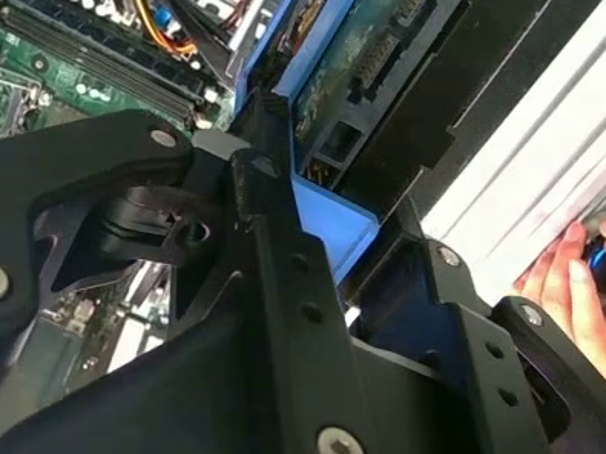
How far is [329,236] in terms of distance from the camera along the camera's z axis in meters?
0.122

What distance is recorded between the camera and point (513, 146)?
1.415 ft

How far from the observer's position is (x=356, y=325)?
0.132 meters

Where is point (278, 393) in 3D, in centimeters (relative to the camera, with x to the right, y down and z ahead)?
(-0.3, 1.8, 6.7)

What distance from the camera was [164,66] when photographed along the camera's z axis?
36.7cm

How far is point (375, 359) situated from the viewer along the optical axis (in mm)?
91

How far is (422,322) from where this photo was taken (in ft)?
0.364

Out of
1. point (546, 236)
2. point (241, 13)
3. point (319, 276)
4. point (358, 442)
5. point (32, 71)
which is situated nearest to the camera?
point (358, 442)

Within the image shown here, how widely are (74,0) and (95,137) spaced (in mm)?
296

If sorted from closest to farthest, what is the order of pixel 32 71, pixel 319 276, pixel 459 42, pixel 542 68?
1. pixel 319 276
2. pixel 459 42
3. pixel 542 68
4. pixel 32 71

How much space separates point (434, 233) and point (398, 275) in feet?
1.154

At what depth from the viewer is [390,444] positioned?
78mm

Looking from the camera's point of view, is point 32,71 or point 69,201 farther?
point 32,71

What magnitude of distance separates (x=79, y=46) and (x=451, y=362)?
0.341m

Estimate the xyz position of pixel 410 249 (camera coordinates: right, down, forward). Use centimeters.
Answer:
(2.2, 0.4, 12.9)

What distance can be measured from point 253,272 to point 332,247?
0.039m

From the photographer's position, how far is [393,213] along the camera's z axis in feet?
0.446

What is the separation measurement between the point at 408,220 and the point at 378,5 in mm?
46

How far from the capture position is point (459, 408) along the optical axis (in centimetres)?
8.6

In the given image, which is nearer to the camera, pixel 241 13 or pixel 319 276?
pixel 319 276

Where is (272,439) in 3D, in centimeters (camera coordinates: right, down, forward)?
(-0.3, 2.2, 6.5)

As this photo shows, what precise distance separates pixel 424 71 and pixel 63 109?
1.096ft

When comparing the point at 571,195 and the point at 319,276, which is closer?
the point at 319,276
